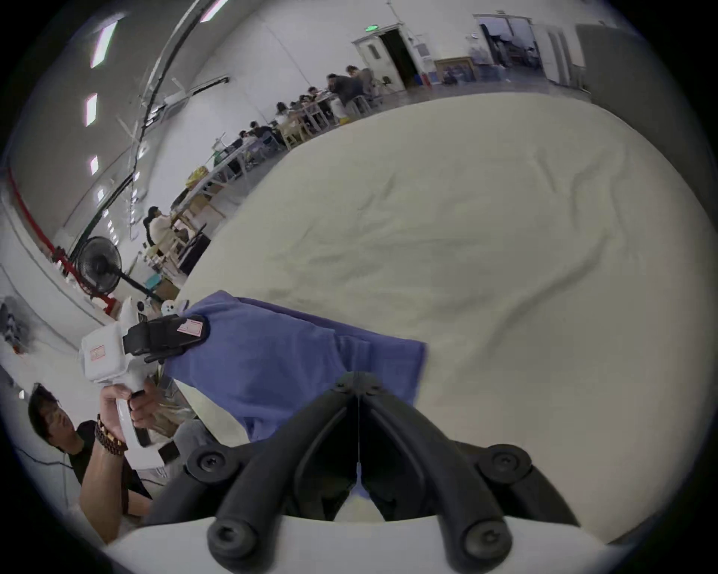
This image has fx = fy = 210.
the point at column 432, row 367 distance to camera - 19.3 centimeters.
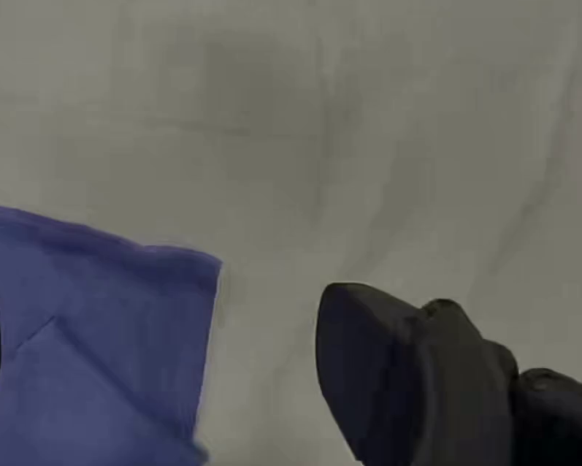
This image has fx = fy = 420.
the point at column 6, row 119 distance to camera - 16.9 centimeters.
